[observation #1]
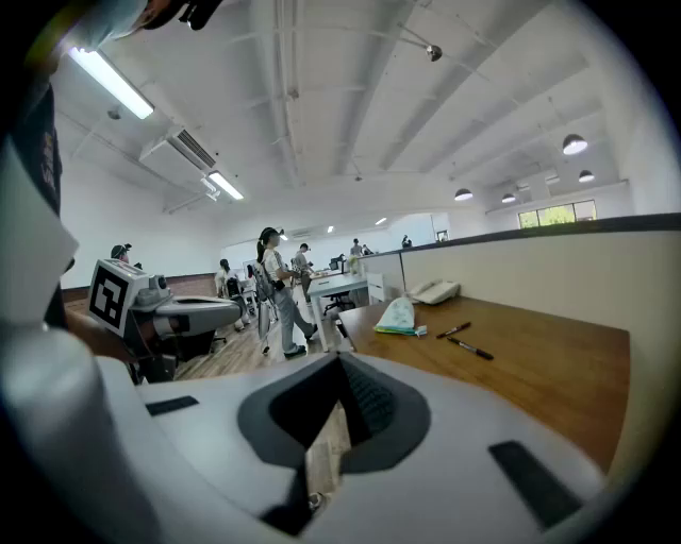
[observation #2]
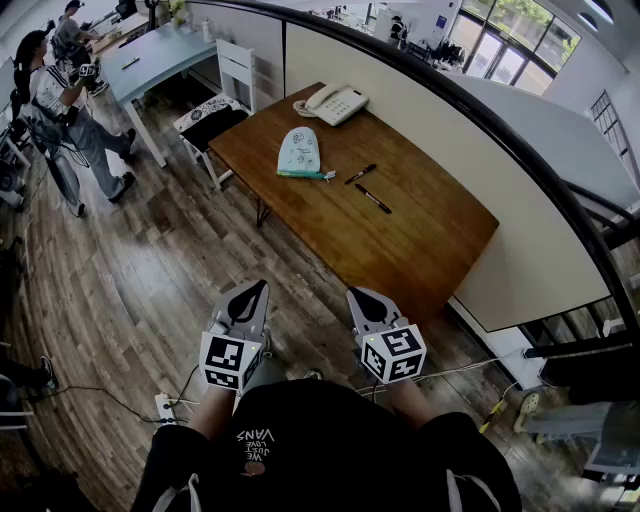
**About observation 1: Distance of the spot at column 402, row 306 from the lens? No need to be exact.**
about 0.6 metres

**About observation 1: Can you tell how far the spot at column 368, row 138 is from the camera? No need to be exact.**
about 2.8 metres

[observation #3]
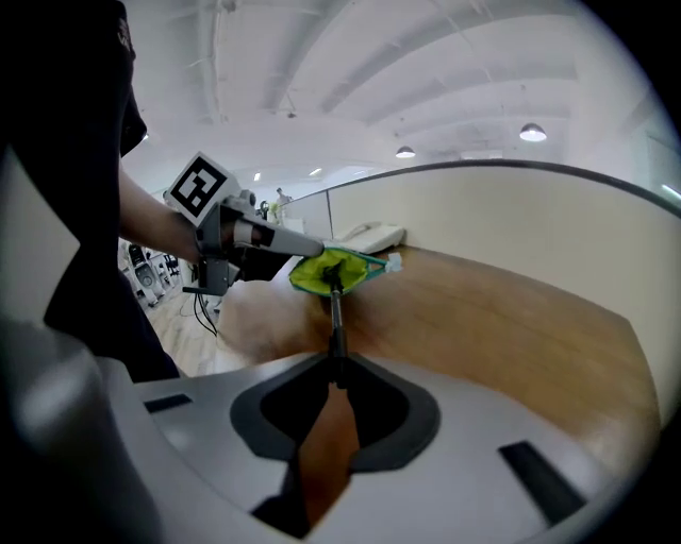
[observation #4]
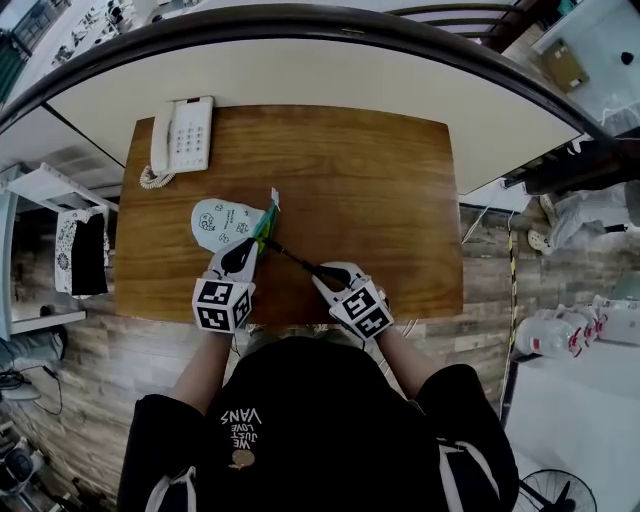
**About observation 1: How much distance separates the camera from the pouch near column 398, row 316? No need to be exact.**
about 0.6 metres

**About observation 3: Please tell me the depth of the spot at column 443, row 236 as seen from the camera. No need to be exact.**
about 0.4 metres

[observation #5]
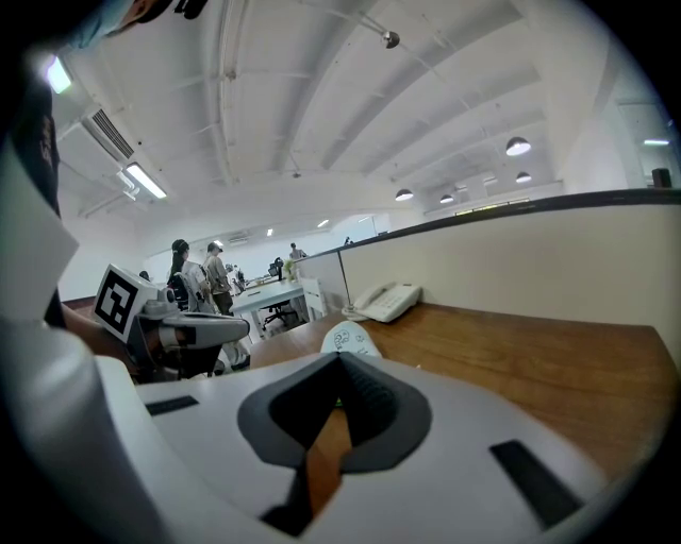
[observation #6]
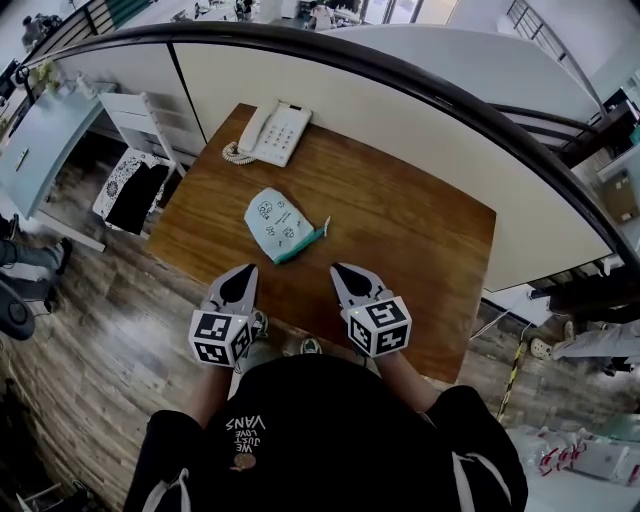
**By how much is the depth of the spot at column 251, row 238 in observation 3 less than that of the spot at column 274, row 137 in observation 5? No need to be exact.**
2.2 metres

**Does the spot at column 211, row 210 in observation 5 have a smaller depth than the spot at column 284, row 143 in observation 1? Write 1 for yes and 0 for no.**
0

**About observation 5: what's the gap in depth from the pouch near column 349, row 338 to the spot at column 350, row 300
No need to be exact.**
about 0.7 metres

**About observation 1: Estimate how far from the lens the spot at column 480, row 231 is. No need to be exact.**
about 4.5 metres

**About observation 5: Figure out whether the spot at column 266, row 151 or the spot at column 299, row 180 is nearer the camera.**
the spot at column 266, row 151

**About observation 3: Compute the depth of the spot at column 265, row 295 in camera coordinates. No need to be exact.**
about 0.3 metres

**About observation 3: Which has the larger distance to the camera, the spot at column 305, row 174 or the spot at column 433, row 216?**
the spot at column 305, row 174

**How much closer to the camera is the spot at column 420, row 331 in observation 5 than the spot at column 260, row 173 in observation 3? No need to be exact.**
3.1 metres

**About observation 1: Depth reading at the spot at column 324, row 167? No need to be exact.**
about 3.5 metres

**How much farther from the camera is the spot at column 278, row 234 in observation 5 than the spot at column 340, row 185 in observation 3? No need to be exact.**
3.6 metres

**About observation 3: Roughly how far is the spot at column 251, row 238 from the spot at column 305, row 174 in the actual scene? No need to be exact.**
about 4.9 metres

